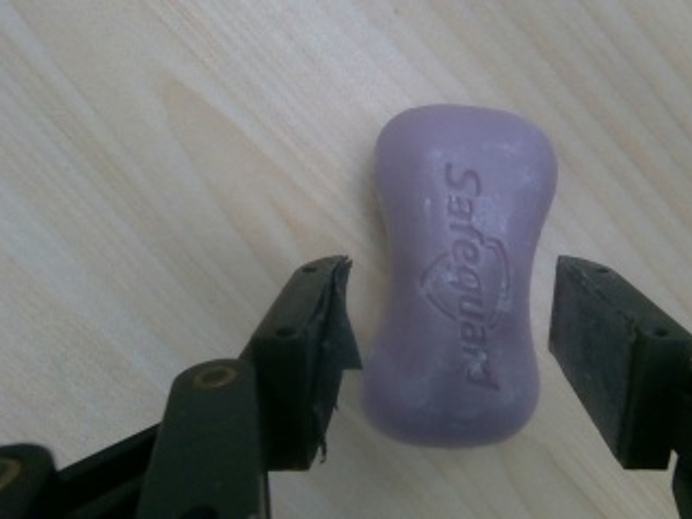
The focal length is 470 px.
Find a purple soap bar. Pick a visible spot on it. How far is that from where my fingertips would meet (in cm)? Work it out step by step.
Where the fingertips would meet: at (445, 286), depth ≈ 11.2 cm
Purple soap bar: at (468, 174), depth ≈ 12.1 cm
Ahead = object depth - fingertip depth = 12.1 - 11.2 = 0.9 cm
Right of the fingertips ≈ 0.7 cm
Down from the fingertips ≈ -2.8 cm
Distance = √(ahead² + right² + down²) = √(0.9² + 0.7² + (-2.8)²) = 3.0 cm
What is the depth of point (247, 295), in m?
0.144
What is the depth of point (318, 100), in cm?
14.4
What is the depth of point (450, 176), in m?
0.120
